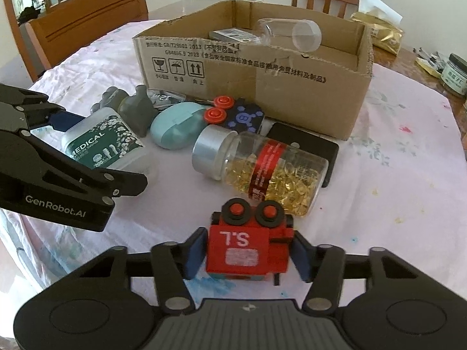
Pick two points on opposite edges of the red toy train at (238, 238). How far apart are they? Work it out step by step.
Real span ≈ 4.4 cm
Edge pixels: (208, 235), (289, 244)
Apparent span = √((289 − 208)² + (244 − 235)²) = 81 px
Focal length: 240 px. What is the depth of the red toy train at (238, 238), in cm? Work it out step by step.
Depth = focal length × real span ÷ apparent span = 240 × 4.4 ÷ 81 = 13.0 cm
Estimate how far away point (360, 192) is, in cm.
19.1
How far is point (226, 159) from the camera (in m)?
0.16
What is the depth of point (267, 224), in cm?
13.0
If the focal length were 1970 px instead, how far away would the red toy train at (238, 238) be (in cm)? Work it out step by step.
Depth = focal length × real span ÷ apparent span = 1970 × 4.4 ÷ 81 = 107.0 cm
